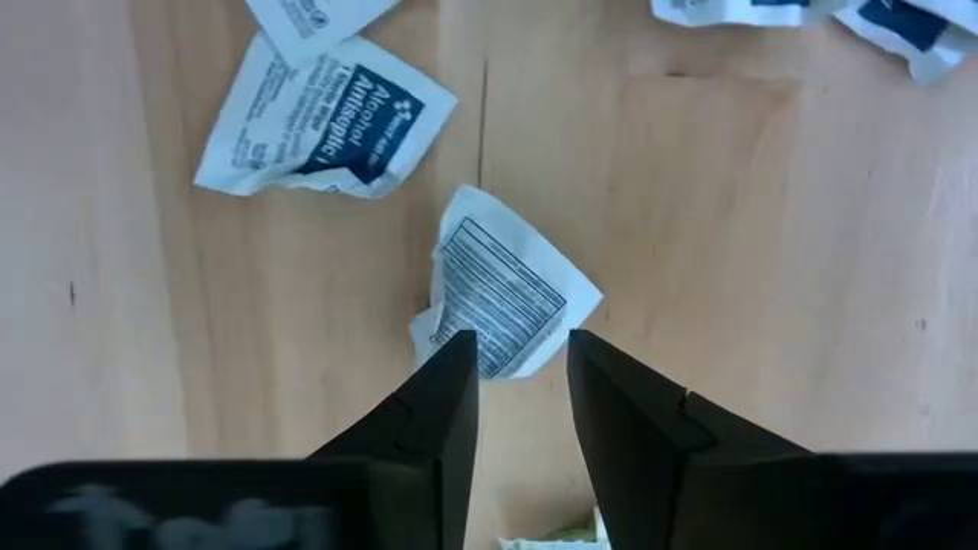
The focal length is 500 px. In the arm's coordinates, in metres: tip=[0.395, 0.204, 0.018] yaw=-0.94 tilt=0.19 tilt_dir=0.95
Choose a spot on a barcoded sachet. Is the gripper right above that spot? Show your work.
Barcoded sachet: pixel (500, 306)
Going straight down, the gripper lands at: (532, 334)
Gap right in the image: about -0.008 m
Gap up in the image: about 0.008 m
Image right, in the arm's axes = (cos(yaw), sin(yaw)) = (cos(-0.94), sin(-0.94)) = (0.590, -0.808)
Image up, in the arm's axes = (-sin(yaw), cos(yaw)) = (0.808, 0.590)
Move = gap right * image right + gap up * image up = -0.008 * (0.590, -0.808) + 0.008 * (0.808, 0.590) = (0.002, 0.011) m
New position = tip + move = (0.395, 0.204) + (0.002, 0.011) = (0.397, 0.215) m
Distance to move = sqrt(0.002^2 + 0.011^2) = 0.011 m
Lined up (within 0.02 m)? 0.011 < 0.02, so yes
